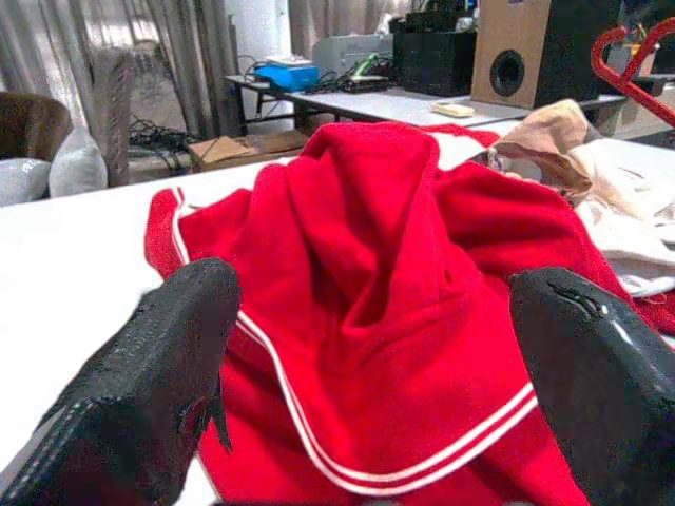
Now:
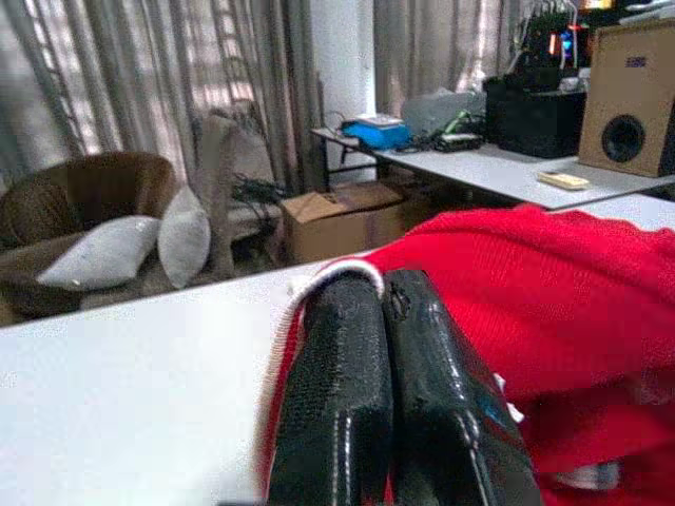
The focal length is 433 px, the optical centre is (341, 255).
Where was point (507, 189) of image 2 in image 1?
[402, 118]
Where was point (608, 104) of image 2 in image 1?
[494, 41]
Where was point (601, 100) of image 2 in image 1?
[489, 37]
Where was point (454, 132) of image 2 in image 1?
[362, 74]
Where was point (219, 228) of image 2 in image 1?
[118, 167]
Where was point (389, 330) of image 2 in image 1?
on the gripper
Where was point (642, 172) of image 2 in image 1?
[522, 104]
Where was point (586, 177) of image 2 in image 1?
[473, 107]
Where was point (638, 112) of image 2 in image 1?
[519, 47]
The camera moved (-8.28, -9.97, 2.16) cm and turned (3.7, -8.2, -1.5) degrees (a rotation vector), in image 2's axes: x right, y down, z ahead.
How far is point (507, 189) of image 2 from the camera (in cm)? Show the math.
Match in image 1: (402, 118)
Lens distortion: small
Corrected for the turn = (402, 118) rotated by (-3.7, 8.2, 1.5) degrees = (469, 147)
Parallax in y = 147 - 189 = -42 px
Pixels from centre = 147 - 255 = -108 px
Depth = (focal length × move down - pixels from centre × move ahead) / parallax = (433 × (-9.97) - (-108) × 2.16) / (-42) = (-4317.01 - (-233.28)) / (-42) = -4083.73 / (-42) = 97.2 cm
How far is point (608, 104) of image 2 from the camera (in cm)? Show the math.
Match in image 1: (494, 41)
Lens distortion: small
Corrected for the turn = (494, 41) rotated by (-3.7, 8.2, 1.5) degrees = (568, 67)
Parallax in x = 568 - 608 = -40 px
Pixels from centre = 568 - 341 = 227 px
Depth = (focal length × move right - pixels from centre × move ahead) / parallax = (433 × (-8.28) - 227 × 2.16) / (-40) = (-3585.24 - 490.32) / (-40) = -4075.56 / (-40) = 101.9 cm
